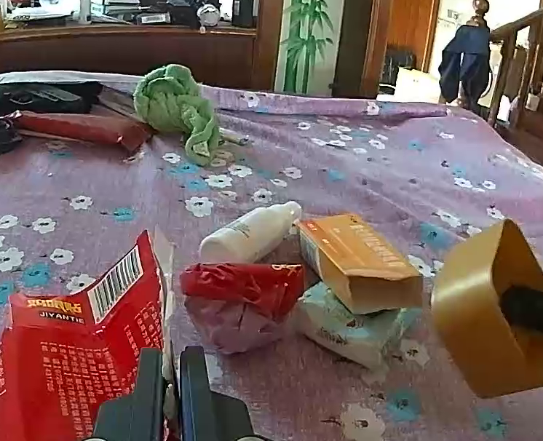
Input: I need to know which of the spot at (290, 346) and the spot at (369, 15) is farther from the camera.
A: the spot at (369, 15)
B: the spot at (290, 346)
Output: A
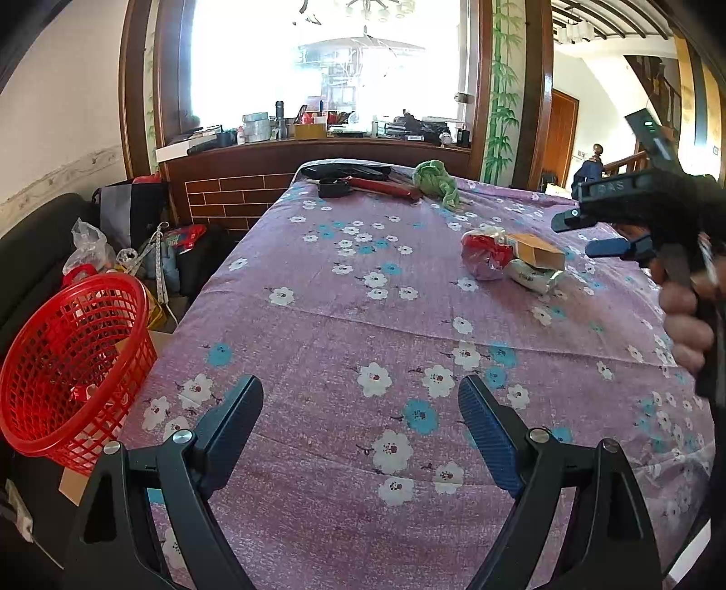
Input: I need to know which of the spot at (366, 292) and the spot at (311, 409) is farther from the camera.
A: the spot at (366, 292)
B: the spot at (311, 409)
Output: A
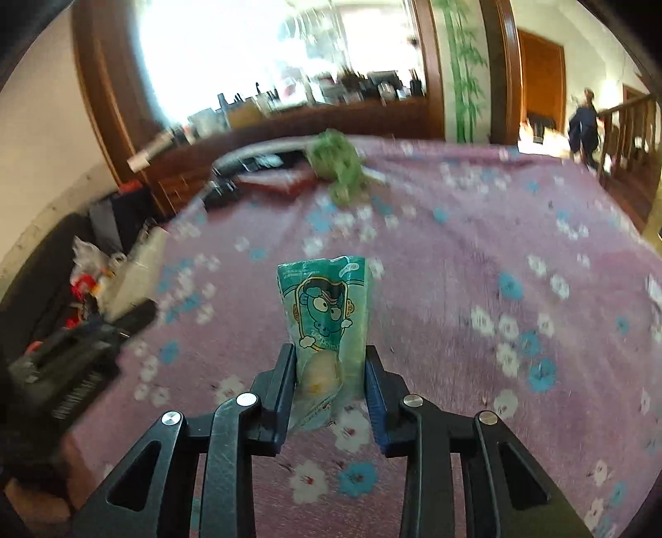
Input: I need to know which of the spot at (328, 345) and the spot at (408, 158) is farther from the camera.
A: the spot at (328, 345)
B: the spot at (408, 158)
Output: B
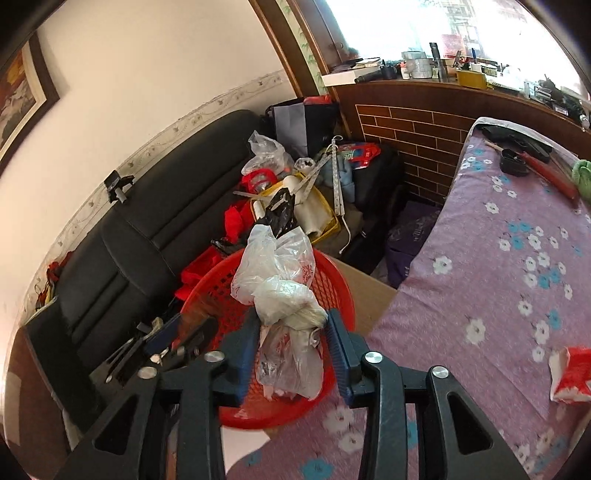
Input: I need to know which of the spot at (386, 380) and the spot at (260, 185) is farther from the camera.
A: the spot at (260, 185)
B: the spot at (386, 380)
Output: A
